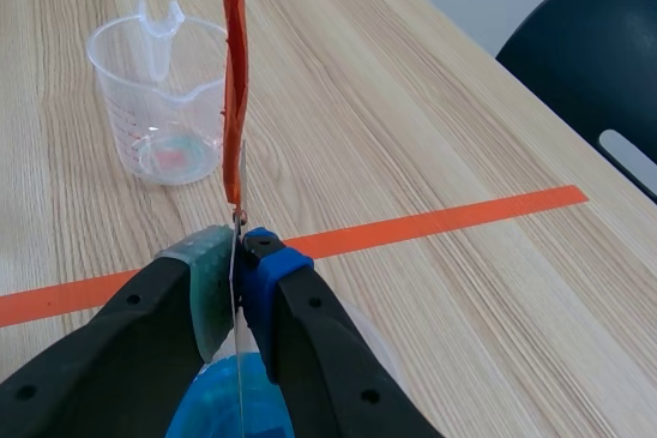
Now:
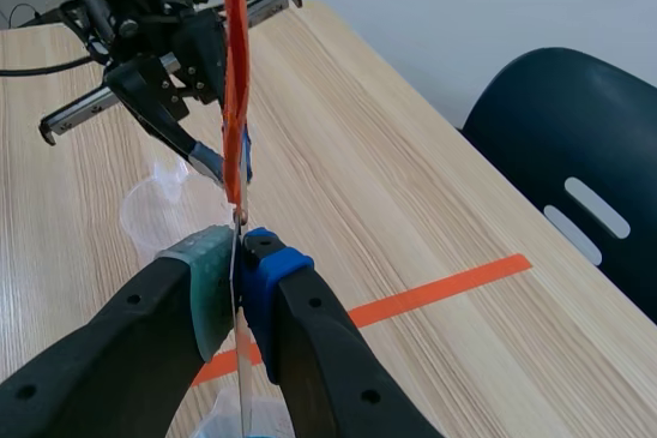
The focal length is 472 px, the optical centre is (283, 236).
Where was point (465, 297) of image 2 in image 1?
[514, 223]
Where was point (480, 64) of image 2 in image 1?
[501, 20]
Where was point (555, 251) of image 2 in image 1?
[613, 187]
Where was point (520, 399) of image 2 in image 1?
[589, 343]
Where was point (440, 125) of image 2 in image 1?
[475, 49]
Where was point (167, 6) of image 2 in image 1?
out of view
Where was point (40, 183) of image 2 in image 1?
out of view
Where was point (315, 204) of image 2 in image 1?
[333, 107]
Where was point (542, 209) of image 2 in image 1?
hidden
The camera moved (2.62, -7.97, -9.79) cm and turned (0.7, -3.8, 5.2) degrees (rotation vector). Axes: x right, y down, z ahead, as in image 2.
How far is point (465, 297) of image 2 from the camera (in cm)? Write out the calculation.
In image 1: (514, 223)
Lens distortion: small
With the camera's turn undone = (514, 223) rotated by (-0.7, 3.8, -5.2) degrees = (552, 205)
Shift in y = 205 - 297 = -92 px
Pixels from centre = 205 - 236 = -31 px
Depth = (focal length × move down - pixels from centre × move ahead) / shift = (472 × (-7.97) - (-31) × (-9.79)) / (-92) = (-3761.84 - 303.49) / (-92) = -4065.33 / (-92) = 44.2 cm
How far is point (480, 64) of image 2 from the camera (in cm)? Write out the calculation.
In image 1: (501, 20)
Lens distortion: small
With the camera's turn undone = (501, 20) rotated by (-0.7, 3.8, -5.2) degrees = (518, -1)
Shift in y = -1 - 64 = -65 px
Pixels from centre = -1 - 236 = -237 px
Depth = (focal length × move down - pixels from centre × move ahead) / shift = (472 × (-7.97) - (-237) × (-9.79)) / (-65) = (-3761.84 - 2320.23) / (-65) = -6082.07 / (-65) = 93.6 cm
